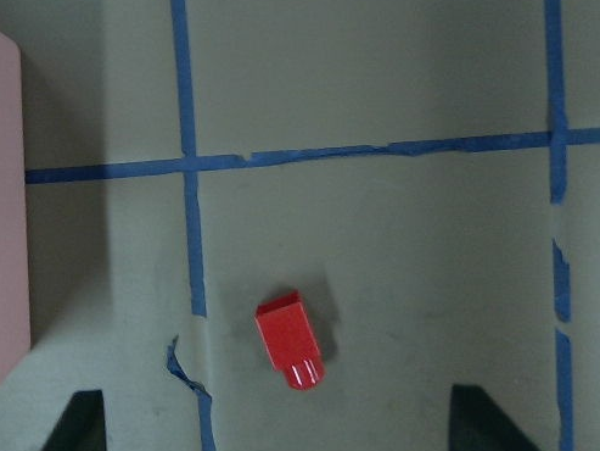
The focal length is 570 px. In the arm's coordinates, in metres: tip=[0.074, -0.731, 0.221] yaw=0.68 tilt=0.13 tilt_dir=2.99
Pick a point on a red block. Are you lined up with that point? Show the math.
Red block: pixel (282, 321)
Going straight down, the gripper lands at: (280, 276)
Error right in the picture ≈ 0.001 m
Error up in the picture ≈ -0.023 m
Picture right, in the arm's axes = (cos(yaw), sin(yaw)) = (cos(0.68), sin(0.68)) = (0.778, 0.629)
Picture up, in the arm's axes = (-sin(yaw), cos(yaw)) = (-0.629, 0.778)
Move = error right · picture right + error up · picture up = 0.001 · (0.778, 0.629) + (-0.023) · (-0.629, 0.778) = (0.015, -0.017) m
New position = tip + move = (0.074, -0.731) + (0.015, -0.017) = (0.089, -0.748) m
Length of the move = √(0.015² + (-0.017)²) = 0.023 m
Lined up (within 0.02 m)? 0.023 ≥ 0.02, so no
